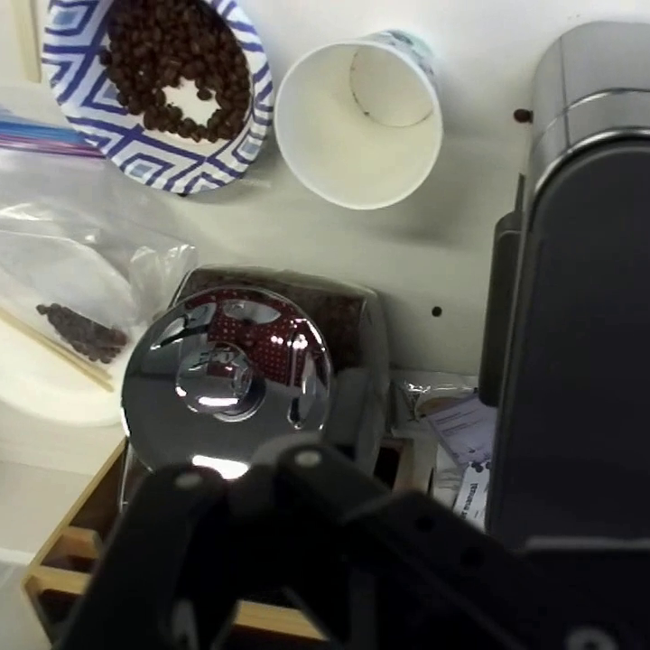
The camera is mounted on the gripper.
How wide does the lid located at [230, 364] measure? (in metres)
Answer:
Around 0.124 m.
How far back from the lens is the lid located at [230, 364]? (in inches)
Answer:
Around 15.5 in.
